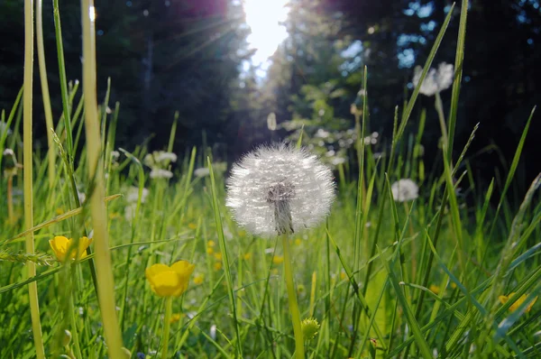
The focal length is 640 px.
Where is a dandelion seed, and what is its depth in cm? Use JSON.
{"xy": [279, 190], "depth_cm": 30.1}
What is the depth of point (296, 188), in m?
0.30
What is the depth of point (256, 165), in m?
0.31
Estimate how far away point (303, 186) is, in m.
0.30
